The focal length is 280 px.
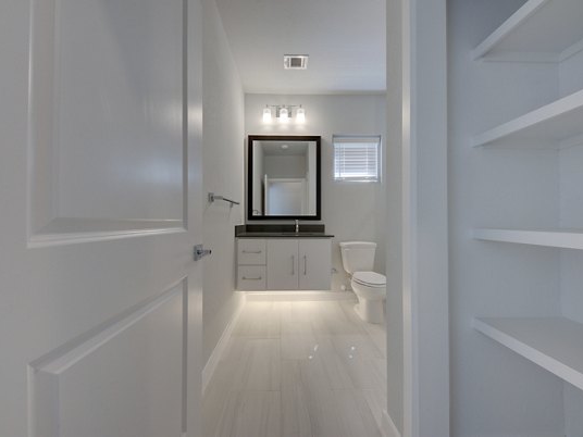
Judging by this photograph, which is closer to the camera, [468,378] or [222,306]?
[468,378]

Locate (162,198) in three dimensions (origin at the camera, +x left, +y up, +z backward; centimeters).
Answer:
(35, 5, -76)

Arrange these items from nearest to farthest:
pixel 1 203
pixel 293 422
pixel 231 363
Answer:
pixel 1 203
pixel 293 422
pixel 231 363

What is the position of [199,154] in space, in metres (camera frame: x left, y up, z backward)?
(0.34, 0.23, -1.03)

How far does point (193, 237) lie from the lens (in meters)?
0.97

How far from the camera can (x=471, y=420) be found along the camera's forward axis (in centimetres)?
106

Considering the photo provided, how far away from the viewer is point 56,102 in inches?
16.4

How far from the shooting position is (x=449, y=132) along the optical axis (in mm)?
1069

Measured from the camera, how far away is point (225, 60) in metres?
2.29

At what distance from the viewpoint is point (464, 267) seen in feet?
3.51

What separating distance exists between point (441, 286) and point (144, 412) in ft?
3.06

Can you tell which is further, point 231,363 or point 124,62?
point 231,363

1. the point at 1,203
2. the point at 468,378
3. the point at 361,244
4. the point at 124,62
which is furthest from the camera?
the point at 361,244

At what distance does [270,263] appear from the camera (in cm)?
275

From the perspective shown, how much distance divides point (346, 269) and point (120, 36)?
2887 mm

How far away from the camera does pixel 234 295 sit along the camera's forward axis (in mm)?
2707

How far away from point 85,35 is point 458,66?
1.18 metres

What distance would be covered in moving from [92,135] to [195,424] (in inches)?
38.7

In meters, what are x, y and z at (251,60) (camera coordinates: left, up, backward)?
(0.37, 1.48, -2.62)

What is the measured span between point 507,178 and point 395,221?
428 millimetres

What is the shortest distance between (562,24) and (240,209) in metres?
2.66

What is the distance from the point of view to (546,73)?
1075 millimetres

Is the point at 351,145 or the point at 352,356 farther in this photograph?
the point at 351,145
